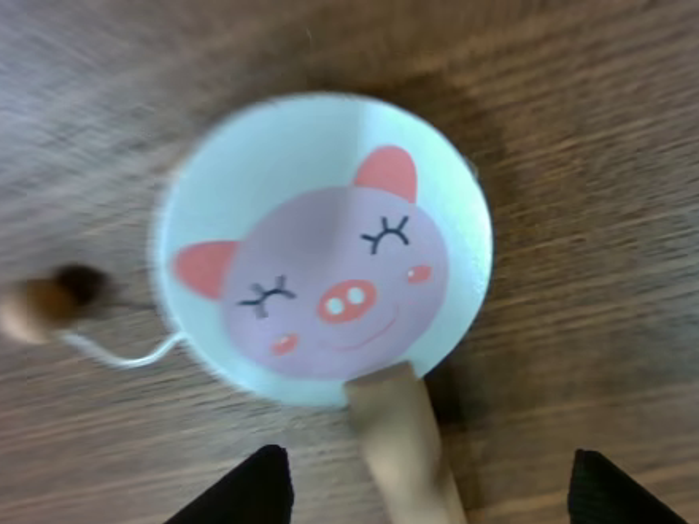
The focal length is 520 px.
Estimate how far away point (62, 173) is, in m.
0.089
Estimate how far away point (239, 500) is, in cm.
7.1
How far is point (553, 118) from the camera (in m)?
0.082
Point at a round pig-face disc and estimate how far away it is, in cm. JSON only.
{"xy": [323, 240], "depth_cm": 7.6}
